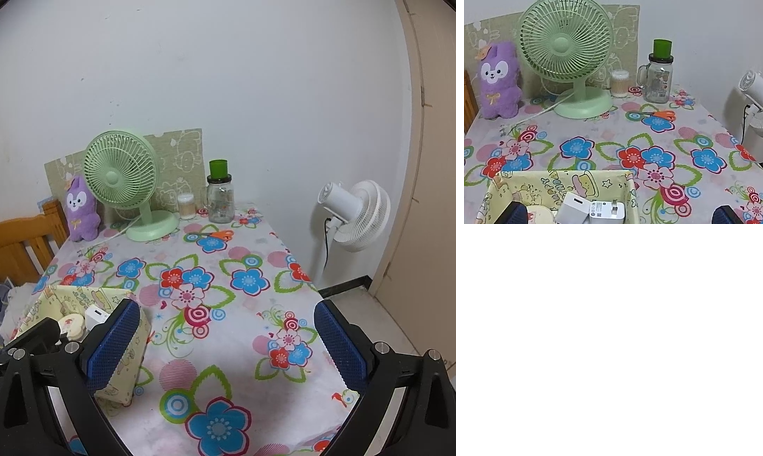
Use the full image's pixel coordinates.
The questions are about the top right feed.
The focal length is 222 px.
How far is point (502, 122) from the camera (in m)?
0.577
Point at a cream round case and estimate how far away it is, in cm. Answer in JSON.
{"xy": [540, 222], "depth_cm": 28.5}
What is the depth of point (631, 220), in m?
0.244
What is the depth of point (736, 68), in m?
0.827
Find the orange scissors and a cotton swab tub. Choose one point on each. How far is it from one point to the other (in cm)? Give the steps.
Orange scissors: pixel (663, 114), depth ~ 61.2 cm
Cotton swab tub: pixel (620, 83), depth ~ 67.1 cm
Difference in the image plane ~ 16.0 cm
Depth difference = 67.1 - 61.2 = 5.9 cm
Distance = sqrt(difference in the image plane**2 + depth difference**2) = sqrt(16.0**2 + 5.9**2) = 17.1 cm
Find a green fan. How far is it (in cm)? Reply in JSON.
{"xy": [565, 50], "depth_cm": 43.7}
